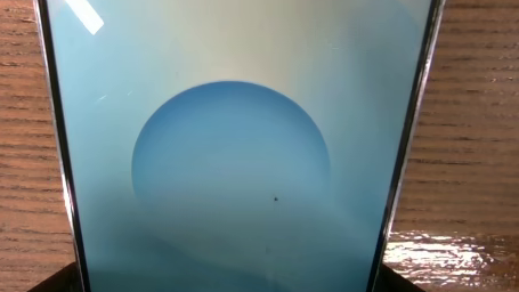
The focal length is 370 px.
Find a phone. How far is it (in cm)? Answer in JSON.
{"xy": [237, 54], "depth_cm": 7.1}
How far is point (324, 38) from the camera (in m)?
0.071
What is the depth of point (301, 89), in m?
0.074
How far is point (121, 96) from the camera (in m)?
0.074
